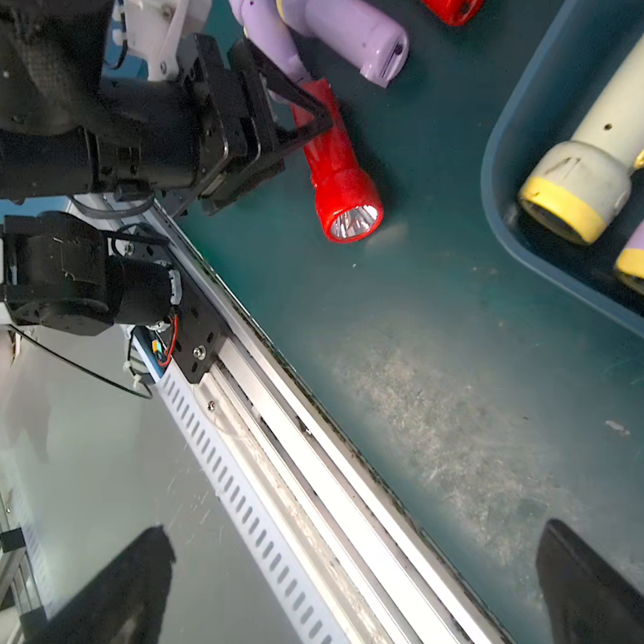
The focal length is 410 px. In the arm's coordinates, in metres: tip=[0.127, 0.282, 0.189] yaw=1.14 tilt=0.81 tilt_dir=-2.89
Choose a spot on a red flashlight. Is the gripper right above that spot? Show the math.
Red flashlight: pixel (347, 199)
Where the gripper would land: (508, 452)
Error right in the picture ≈ -0.088 m
Error up in the picture ≈ 0.155 m
Picture right, in the arm's axes = (cos(yaw), sin(yaw)) = (cos(1.14), sin(1.14)) = (0.418, 0.909)
Picture up, in the arm's axes = (-sin(yaw), cos(yaw)) = (-0.909, 0.418)
Move = error right · picture right + error up · picture up = -0.088 · (0.418, 0.909) + 0.155 · (-0.909, 0.418) = (-0.178, -0.015) m
Target = tip + move = (0.127, 0.282) + (-0.178, -0.015) = (-0.051, 0.267) m
Length of the move = √((-0.178)² + (-0.015)²) = 0.179 m
Lined up (within 0.02 m)? 0.179 ≥ 0.02, so no
